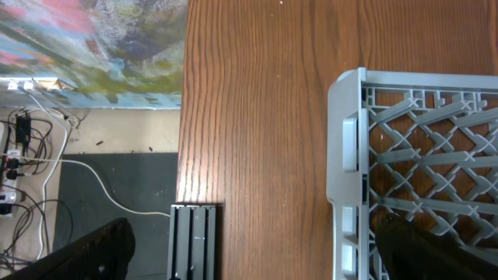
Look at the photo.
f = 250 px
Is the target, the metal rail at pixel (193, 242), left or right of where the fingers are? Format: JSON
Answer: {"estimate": "left"}
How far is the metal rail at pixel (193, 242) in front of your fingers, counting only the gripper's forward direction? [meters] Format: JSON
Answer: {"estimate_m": 0.160}
